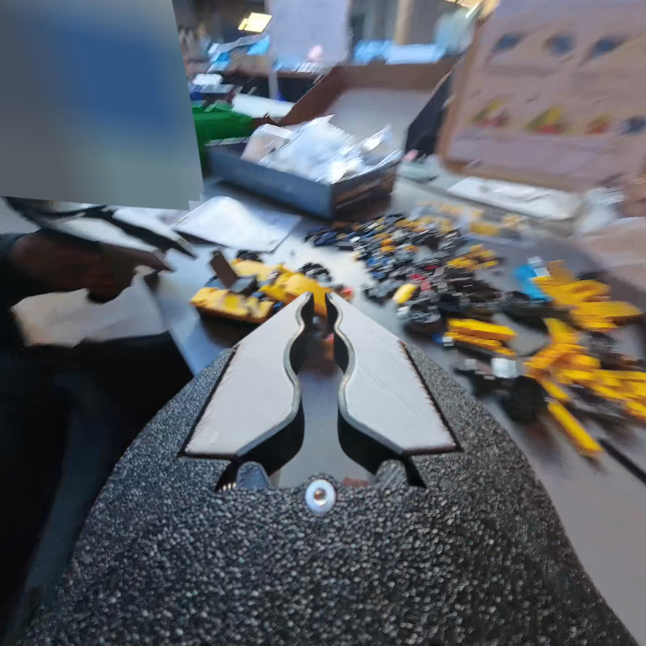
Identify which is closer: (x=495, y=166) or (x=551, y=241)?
(x=551, y=241)

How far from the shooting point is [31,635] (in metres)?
0.174

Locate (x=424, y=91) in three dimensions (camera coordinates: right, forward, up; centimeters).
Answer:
(23.1, 61.8, 52.8)

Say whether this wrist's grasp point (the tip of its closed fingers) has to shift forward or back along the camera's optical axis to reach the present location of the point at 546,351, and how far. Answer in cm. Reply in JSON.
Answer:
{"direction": "forward", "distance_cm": 9.1}

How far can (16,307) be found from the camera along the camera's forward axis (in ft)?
3.859

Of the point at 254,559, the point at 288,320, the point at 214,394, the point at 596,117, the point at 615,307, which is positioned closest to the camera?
the point at 254,559

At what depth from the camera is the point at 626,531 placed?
159 mm

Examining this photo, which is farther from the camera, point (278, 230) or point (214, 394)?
point (278, 230)

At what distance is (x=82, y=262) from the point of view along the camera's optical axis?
28.5 cm

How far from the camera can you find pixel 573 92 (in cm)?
42.2

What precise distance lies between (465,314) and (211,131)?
2.146 feet

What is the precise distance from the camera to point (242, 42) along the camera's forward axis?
2918 millimetres

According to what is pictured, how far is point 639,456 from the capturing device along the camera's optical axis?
19.0cm

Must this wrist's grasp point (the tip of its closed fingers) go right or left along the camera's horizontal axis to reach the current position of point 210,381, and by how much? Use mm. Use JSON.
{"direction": "left", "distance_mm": 34}

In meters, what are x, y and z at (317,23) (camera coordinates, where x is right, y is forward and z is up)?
(-0.056, 2.575, 2.846)

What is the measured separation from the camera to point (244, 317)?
0.237 m

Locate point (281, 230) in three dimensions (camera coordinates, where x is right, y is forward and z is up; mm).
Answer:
(-65, 425, 145)

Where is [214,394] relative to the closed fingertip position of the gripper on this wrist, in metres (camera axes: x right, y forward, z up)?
(-0.031, -0.075, -0.035)

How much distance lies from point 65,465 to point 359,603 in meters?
0.329

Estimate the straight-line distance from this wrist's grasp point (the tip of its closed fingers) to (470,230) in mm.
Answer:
412

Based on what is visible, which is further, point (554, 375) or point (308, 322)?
point (554, 375)

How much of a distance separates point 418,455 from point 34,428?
33.8 cm

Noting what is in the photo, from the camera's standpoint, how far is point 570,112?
427 mm

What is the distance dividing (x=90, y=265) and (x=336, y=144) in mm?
479

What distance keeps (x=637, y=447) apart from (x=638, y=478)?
1.01 inches

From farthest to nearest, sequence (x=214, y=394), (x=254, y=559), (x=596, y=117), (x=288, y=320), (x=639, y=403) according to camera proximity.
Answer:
(x=596, y=117), (x=639, y=403), (x=288, y=320), (x=214, y=394), (x=254, y=559)
